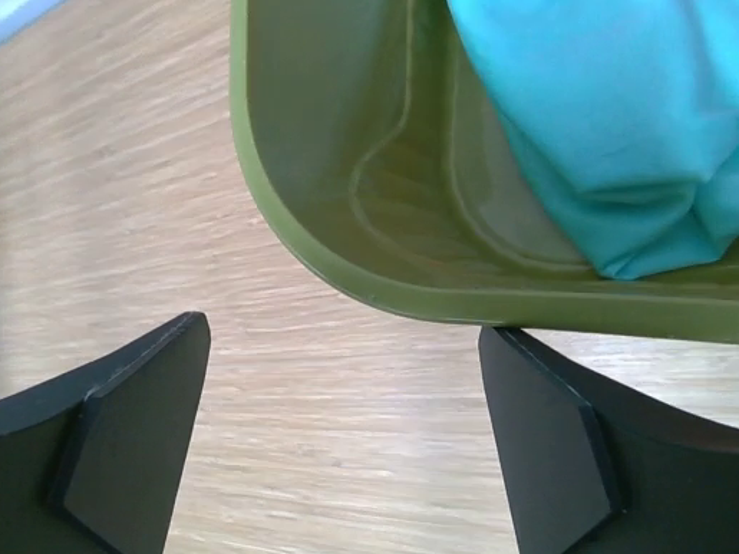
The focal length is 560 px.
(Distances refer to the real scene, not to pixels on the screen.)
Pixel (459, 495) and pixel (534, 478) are 0.287 metres apart.
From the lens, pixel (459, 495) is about 0.377 metres away.
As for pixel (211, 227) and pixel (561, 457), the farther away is pixel (211, 227).
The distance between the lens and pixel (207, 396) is 0.490 metres.
